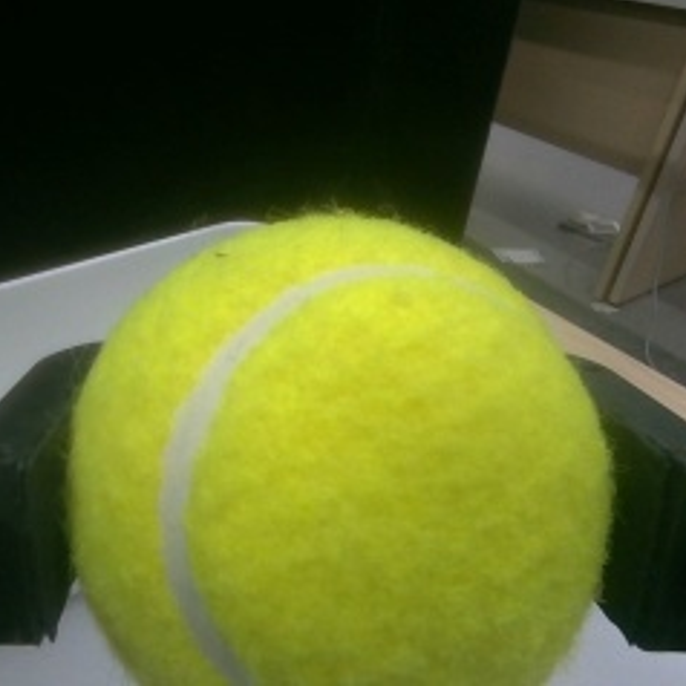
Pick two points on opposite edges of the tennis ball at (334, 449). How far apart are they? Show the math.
Real size ≈ 6.0 cm
Opposite edges: (73, 449), (603, 449)
Size in pixels = 603 - 73 = 530 px
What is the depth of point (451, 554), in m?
0.06
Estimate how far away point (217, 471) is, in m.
0.06
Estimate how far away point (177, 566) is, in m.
0.06
